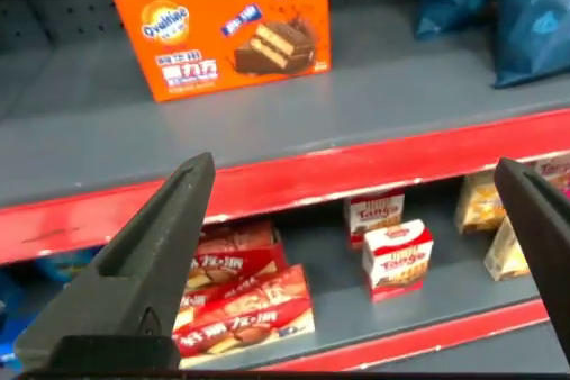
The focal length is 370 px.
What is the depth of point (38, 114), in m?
0.362
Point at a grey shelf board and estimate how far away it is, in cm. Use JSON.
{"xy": [87, 138], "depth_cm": 32.7}
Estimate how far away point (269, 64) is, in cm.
36.2
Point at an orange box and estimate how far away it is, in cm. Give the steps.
Position in the image: (228, 32)
Endpoints: (129, 38), (328, 33)
Apparent size = sqrt((328 - 129)**2 + (38 - 33)**2) = 199 px
Real size ~ 17.6 cm
Distance = focal length * real size / apparent size = 370 * 17.6 / 199 = 32.7 cm
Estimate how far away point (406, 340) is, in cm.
61.4
